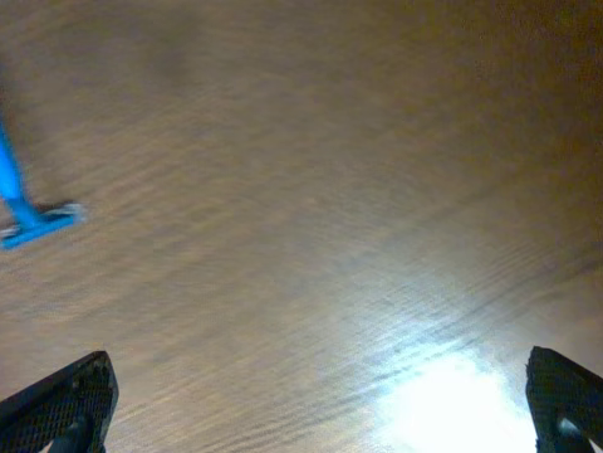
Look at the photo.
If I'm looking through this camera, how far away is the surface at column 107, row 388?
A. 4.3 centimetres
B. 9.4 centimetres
B.
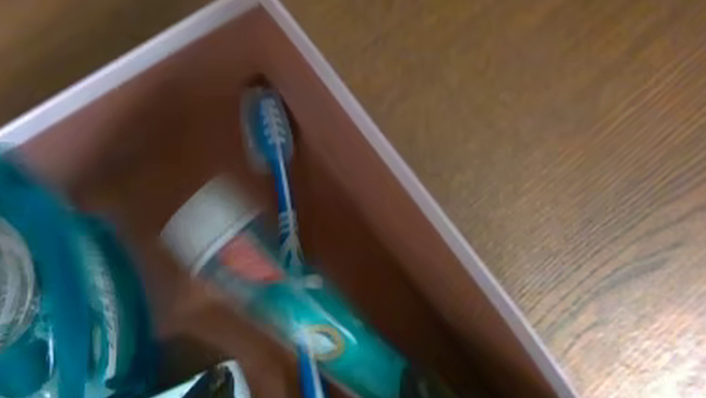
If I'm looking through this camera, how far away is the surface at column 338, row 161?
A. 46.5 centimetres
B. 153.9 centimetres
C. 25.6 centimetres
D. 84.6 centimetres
C.
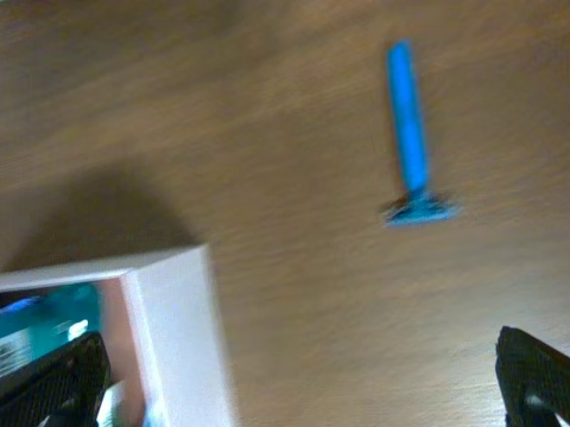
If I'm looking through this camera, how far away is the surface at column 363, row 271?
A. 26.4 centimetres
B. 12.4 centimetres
A.
